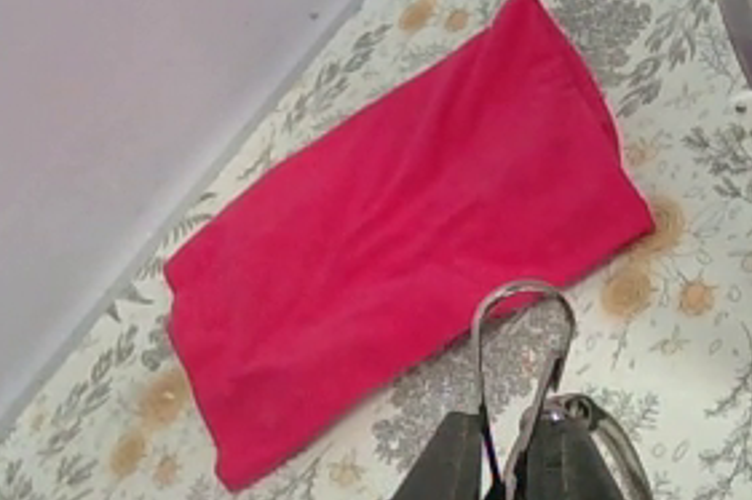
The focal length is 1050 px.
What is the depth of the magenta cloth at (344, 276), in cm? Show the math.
True size ≈ 29.7 cm
Edge pixels: (190, 384), (600, 98)
Size in the image = √((600 − 190)² + (384 − 98)²) = 500 px
Distance = focal length × true size / size in the image = 1050 × 29.7 / 500 = 62.4 cm
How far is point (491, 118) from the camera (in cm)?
63.9
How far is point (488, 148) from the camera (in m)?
0.627
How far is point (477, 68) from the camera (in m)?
0.661
